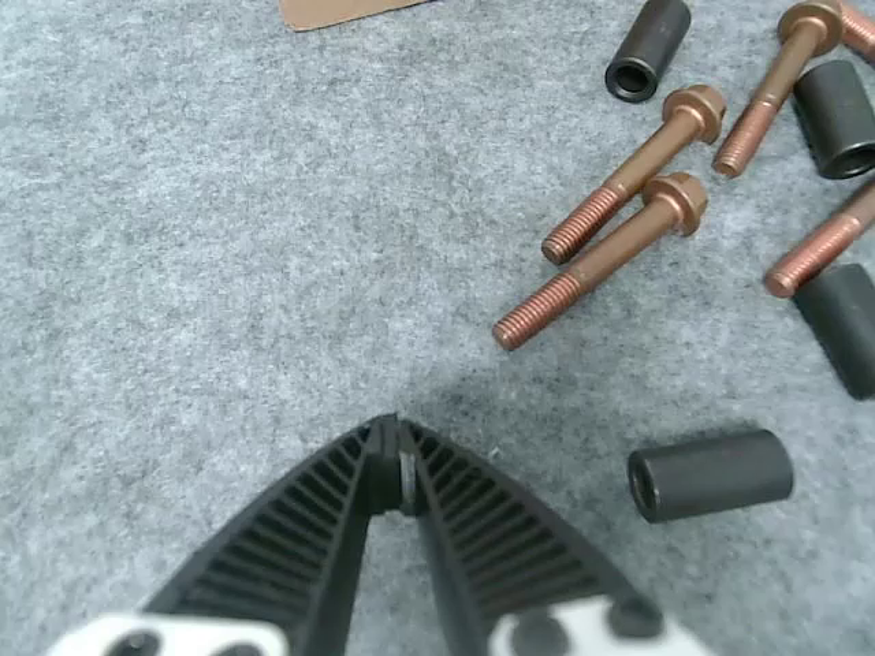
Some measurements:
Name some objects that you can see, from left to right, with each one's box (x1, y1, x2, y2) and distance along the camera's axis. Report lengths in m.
copper flange bolt: [492, 174, 707, 350]; 0.180 m
copper flange bolt: [541, 85, 726, 265]; 0.194 m
black cylindrical sleeve: [606, 0, 690, 102]; 0.211 m
black cylindrical sleeve: [628, 430, 794, 523]; 0.146 m
copper flange bolt: [714, 0, 844, 178]; 0.208 m
copper flange bolt: [764, 182, 875, 298]; 0.179 m
black cylindrical sleeve: [794, 60, 875, 179]; 0.190 m
copper flange bolt: [839, 1, 875, 63]; 0.212 m

